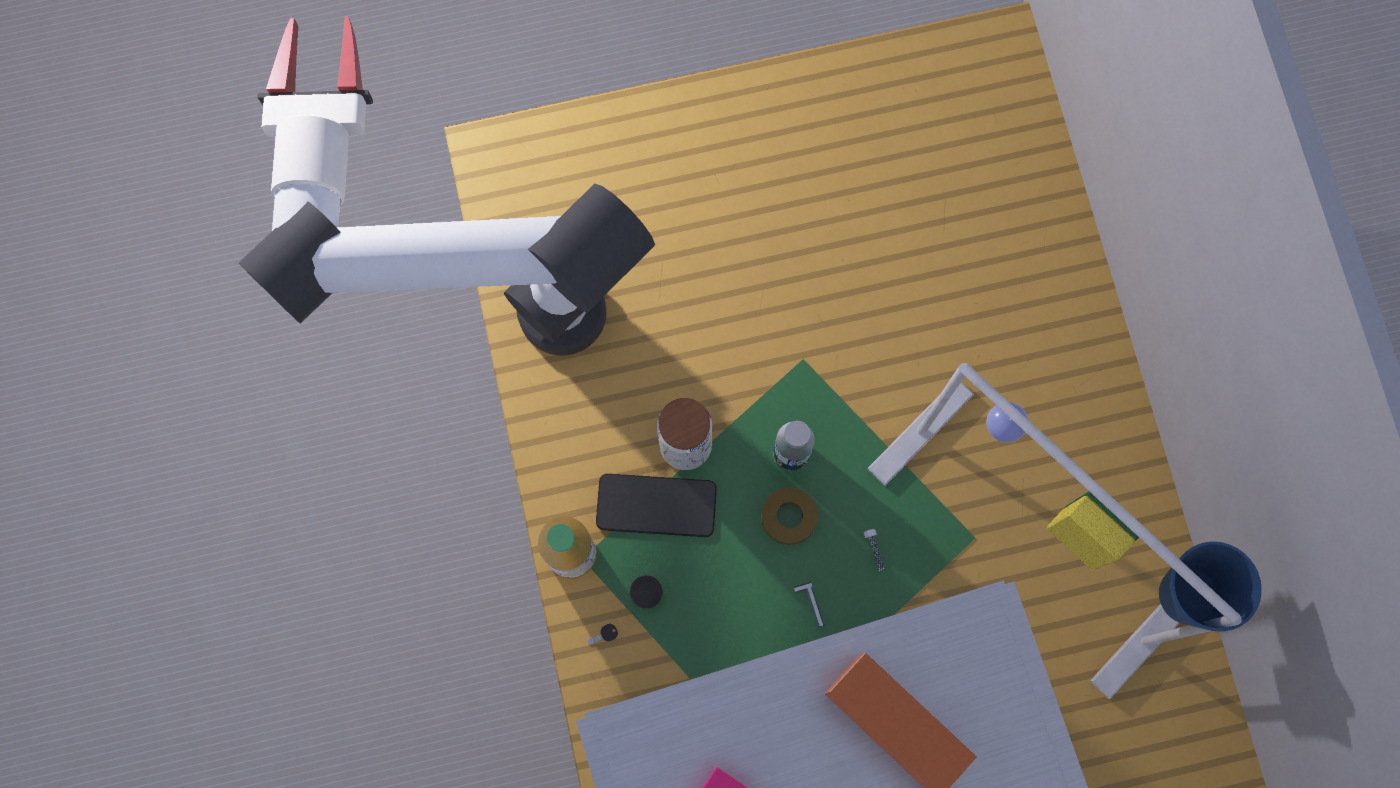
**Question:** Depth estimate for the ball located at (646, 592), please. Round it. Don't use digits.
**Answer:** One hundred eighty-three centimetres

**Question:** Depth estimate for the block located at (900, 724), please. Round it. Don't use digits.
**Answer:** One hundred twenty-one centimetres

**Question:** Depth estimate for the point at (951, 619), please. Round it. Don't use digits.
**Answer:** One hundred twenty-eight centimetres

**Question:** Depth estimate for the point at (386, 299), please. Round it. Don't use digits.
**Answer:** Two hundred ninety-one centimetres

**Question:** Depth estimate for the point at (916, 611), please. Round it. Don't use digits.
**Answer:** One hundred twenty-eight centimetres

